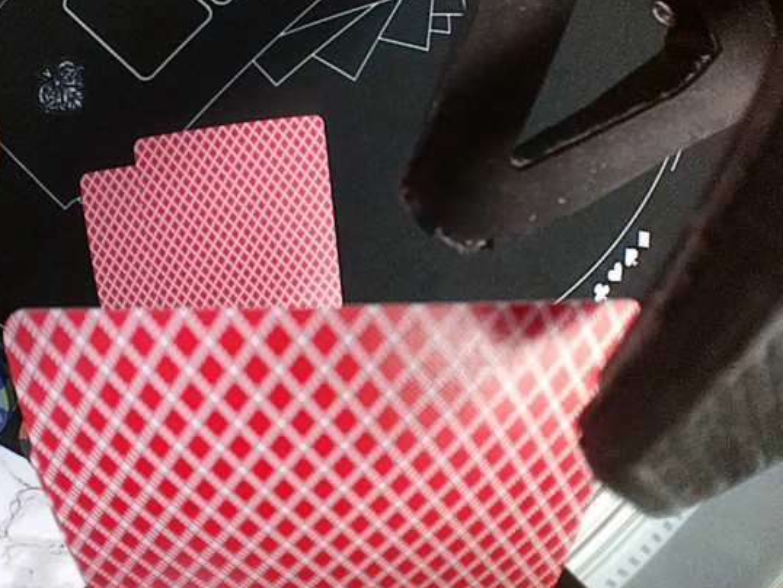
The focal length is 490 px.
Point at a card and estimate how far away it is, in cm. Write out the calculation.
Position in the image: (237, 197)
Opposite edges: (145, 229), (331, 210)
Span in pixels = sqrt((331 - 145)^2 + (229 - 210)^2) = 187 px
True span: about 6.3 cm
Distance from the camera = focal length * true span / span in pixels = 490 * 6.3 / 187 = 16.5 cm
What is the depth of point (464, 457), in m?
0.05
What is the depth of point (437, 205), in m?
0.06
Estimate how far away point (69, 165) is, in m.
0.15
